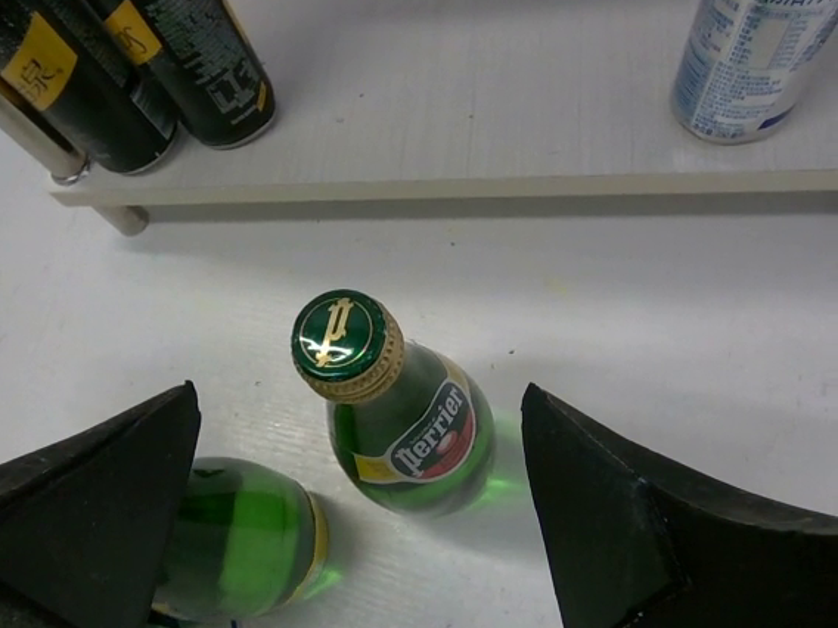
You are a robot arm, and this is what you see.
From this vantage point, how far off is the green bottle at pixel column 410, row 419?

17.8cm

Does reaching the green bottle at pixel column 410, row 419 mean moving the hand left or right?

right

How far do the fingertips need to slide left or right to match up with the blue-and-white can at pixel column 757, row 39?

right 14.7cm

